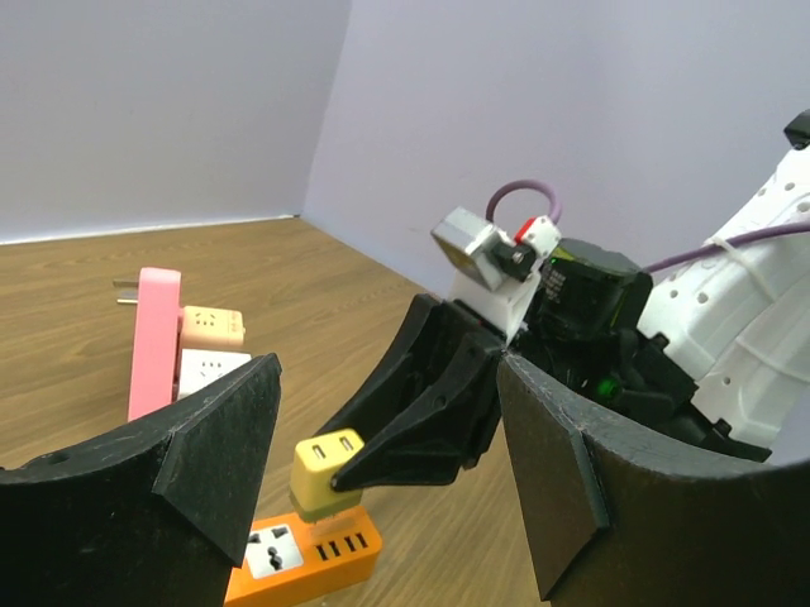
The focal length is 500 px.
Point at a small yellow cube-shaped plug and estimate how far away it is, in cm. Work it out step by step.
Pixel: (319, 458)
Edge pixels: (325, 517), (327, 434)
Size in pixels = sqrt((327 - 325)**2 + (517 - 434)**2) = 83 px
Physical size ~ 4.9 cm
Depth = focal length * physical size / size in pixels = 500 * 4.9 / 83 = 29.5 cm
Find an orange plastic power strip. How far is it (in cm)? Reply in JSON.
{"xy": [299, 562], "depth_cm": 32.2}
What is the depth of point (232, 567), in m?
0.112
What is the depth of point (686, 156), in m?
0.680
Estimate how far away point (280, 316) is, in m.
0.643
